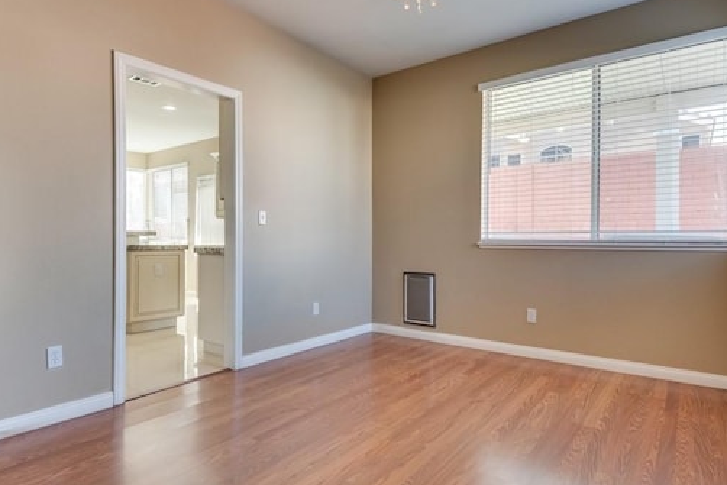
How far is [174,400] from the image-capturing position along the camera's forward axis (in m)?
2.78

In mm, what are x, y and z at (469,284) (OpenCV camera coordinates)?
(1004, 391, 4112)

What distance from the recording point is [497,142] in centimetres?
396

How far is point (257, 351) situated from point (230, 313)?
0.41 metres

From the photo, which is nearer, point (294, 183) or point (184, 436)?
point (184, 436)

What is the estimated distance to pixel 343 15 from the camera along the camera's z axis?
340 cm

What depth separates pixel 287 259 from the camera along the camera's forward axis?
387 centimetres

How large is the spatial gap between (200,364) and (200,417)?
3.77 ft

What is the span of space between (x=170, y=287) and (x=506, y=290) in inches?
143

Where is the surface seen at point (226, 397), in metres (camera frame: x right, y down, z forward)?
(-0.88, 1.00, 2.84)

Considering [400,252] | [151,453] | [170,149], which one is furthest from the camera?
[170,149]

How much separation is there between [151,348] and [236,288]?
1354 millimetres

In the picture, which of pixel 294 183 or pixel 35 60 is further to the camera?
pixel 294 183

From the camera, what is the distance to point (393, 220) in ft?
15.3

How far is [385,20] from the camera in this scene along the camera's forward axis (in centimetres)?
347

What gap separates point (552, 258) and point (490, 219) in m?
0.66

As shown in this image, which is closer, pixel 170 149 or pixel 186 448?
pixel 186 448

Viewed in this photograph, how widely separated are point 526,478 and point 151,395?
2.29m

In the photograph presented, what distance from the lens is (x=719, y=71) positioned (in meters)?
2.93

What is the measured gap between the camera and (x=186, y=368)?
3474 millimetres

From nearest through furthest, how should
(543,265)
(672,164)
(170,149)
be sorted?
(672,164) → (543,265) → (170,149)

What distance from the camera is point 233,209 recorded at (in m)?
3.40

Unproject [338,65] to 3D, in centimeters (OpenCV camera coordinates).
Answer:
(-25, -178, 431)
